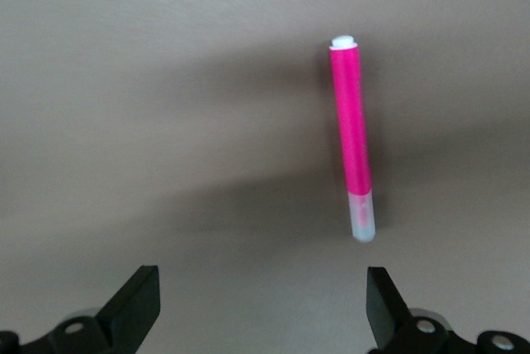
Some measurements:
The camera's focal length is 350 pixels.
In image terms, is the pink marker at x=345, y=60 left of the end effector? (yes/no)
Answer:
no
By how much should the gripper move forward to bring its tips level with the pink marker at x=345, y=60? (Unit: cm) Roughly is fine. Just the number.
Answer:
4
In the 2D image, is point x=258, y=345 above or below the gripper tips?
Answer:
below
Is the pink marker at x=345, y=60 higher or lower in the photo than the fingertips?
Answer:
higher
